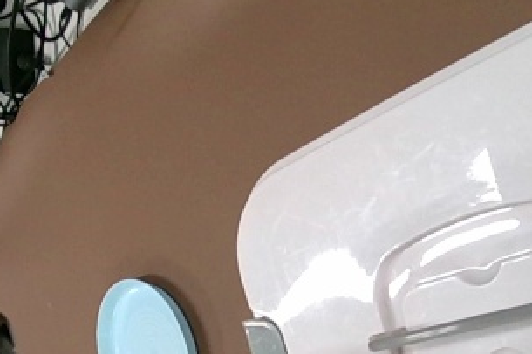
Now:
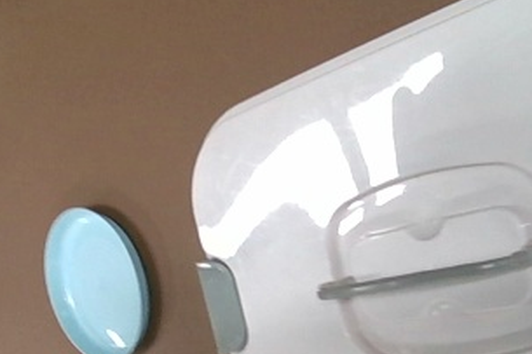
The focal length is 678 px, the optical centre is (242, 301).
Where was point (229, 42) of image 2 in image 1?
[272, 108]
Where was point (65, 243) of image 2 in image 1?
[116, 314]
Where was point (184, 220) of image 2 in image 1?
[232, 283]
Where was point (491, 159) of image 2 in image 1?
out of view
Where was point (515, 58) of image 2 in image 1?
out of view
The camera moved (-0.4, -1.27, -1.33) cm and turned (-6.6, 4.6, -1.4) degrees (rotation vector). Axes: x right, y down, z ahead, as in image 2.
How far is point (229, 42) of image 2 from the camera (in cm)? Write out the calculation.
In image 1: (272, 108)
Lens distortion: small
Corrected for the turn = (272, 108) rotated by (6.6, -4.6, 1.4) degrees = (223, 21)
Parallax in y = 21 - 42 = -21 px
Pixels from centre = 21 - 301 = -280 px
Depth = (focal length × move down - pixels from centre × move ahead) / parallax = (678 × (-1.27) - (-280) × (-1.33)) / (-21) = (-861.06 - 372.4) / (-21) = -1233.46 / (-21) = 58.7 cm
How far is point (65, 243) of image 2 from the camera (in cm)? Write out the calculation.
In image 1: (116, 314)
Lens distortion: small
Corrected for the turn = (116, 314) rotated by (6.6, -4.6, 1.4) degrees = (59, 231)
Parallax in y = 231 - 243 = -12 px
Pixels from centre = 231 - 301 = -70 px
Depth = (focal length × move down - pixels from centre × move ahead) / parallax = (678 × (-1.27) - (-70) × (-1.33)) / (-12) = (-861.06 - 93.1) / (-12) = -954.16 / (-12) = 79.5 cm
